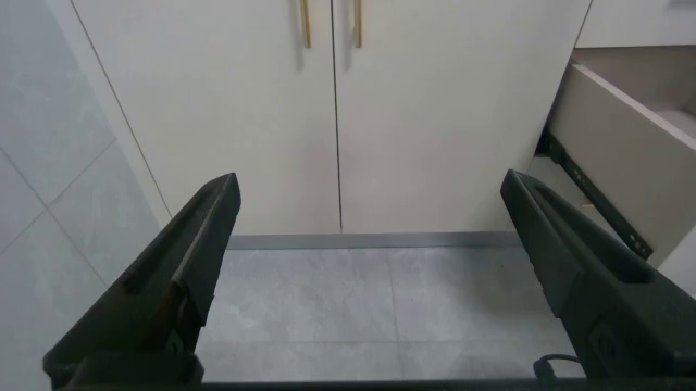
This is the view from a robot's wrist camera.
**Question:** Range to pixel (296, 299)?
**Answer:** 33.7 inches

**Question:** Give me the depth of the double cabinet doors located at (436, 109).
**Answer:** 26.1 inches

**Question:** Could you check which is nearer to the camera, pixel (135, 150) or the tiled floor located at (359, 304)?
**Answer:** Pixel (135, 150)

